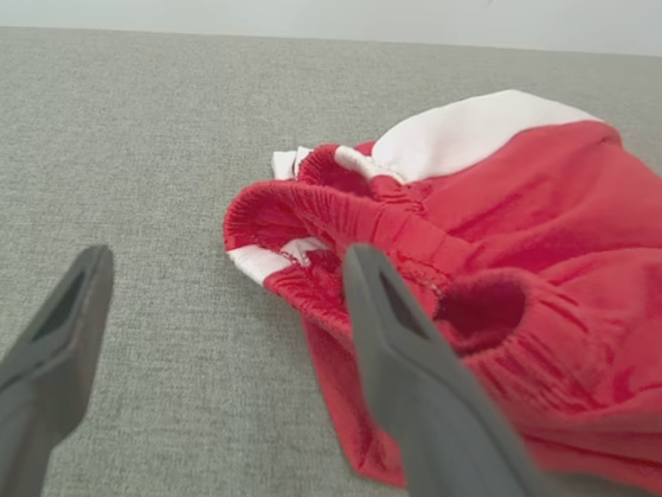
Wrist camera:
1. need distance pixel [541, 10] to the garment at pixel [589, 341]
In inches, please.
About 22.9 inches, straight-line.
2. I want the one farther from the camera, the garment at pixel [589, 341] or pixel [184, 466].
The farther one is pixel [184, 466].
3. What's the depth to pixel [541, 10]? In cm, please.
About 62.7 centimetres from the camera.
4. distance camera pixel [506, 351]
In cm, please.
Depth: 13.0 centimetres.
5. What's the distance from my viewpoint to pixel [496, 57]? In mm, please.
Its depth is about 436 millimetres.
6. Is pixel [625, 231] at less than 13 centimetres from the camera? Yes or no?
No
